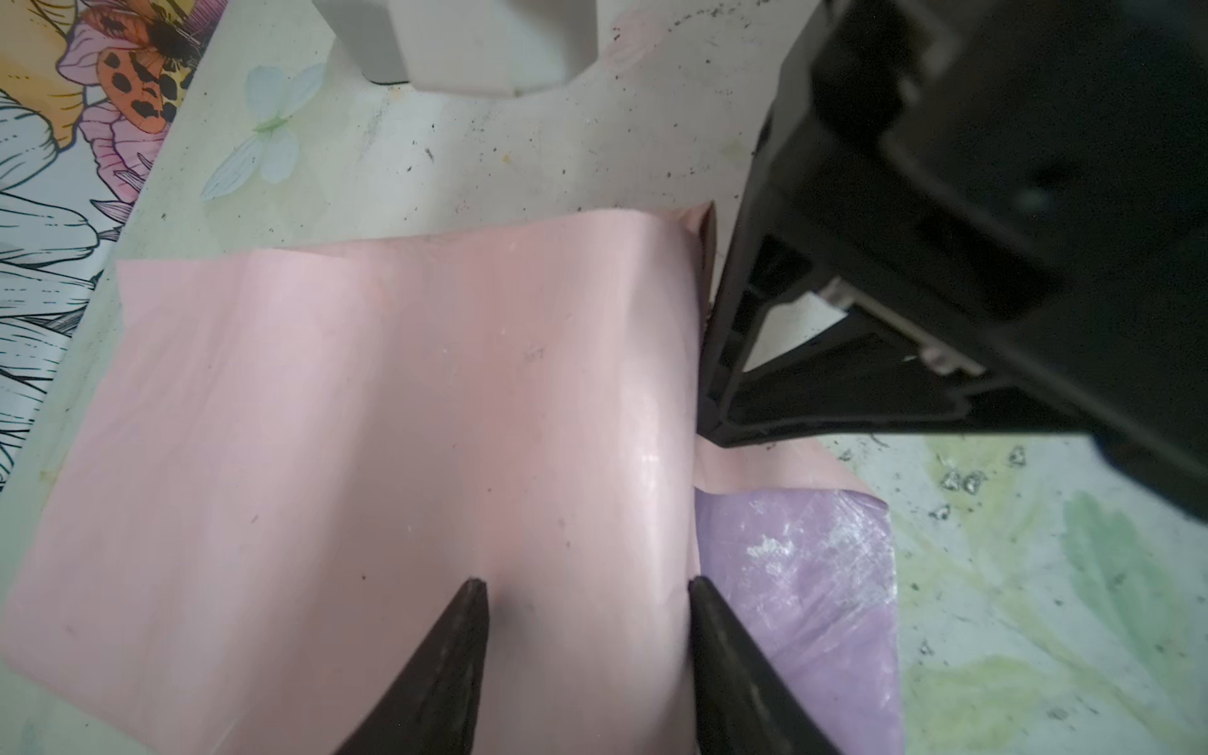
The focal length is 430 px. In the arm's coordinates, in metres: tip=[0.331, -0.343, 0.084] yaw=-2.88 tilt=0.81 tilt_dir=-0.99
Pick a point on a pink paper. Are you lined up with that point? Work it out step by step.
Pink paper: pixel (384, 420)
Going straight down, the gripper lands at: (585, 609)
Error right in the image ≈ -0.055 m
Error up in the image ≈ 0.042 m
Image right, in the arm's axes = (cos(yaw), sin(yaw)) = (cos(-2.88), sin(-2.88)) = (-0.966, -0.259)
Image up, in the arm's axes = (-sin(yaw), cos(yaw)) = (0.259, -0.966)
Move = error right * image right + error up * image up = -0.055 * (-0.966, -0.259) + 0.042 * (0.259, -0.966) = (0.064, -0.026) m
New position = tip + move = (0.331, -0.343) + (0.064, -0.026) = (0.395, -0.369) m
Length of the move = sqrt(0.064^2 + (-0.026)^2) = 0.069 m
Lined up (within 0.02 m)? 0.069 >= 0.02, so no
